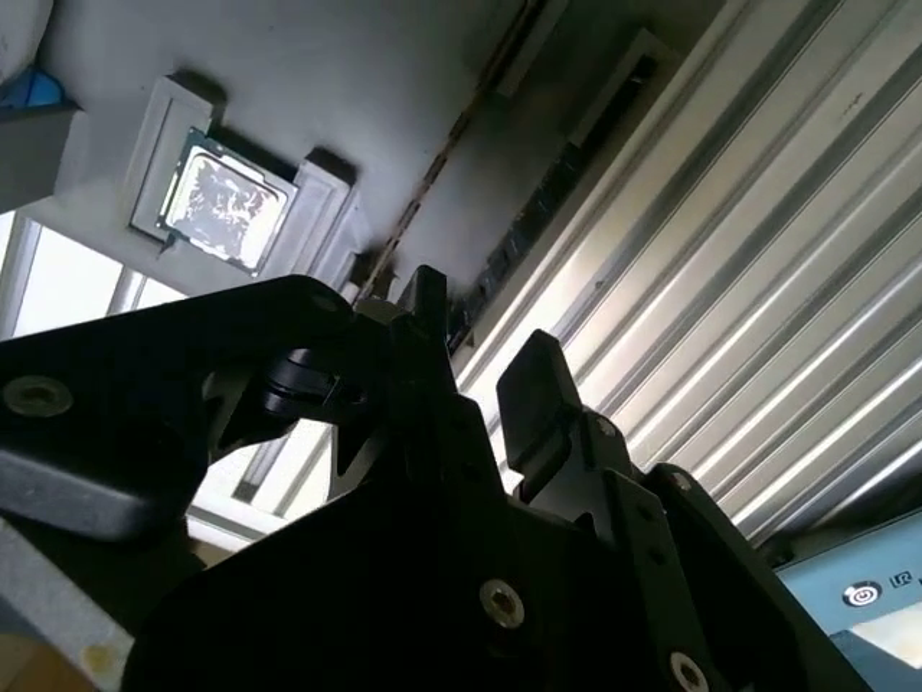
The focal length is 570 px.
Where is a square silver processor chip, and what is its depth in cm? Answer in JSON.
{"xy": [225, 205], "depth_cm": 18.9}
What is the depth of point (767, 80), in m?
0.189
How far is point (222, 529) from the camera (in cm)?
28.7
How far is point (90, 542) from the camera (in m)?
0.063
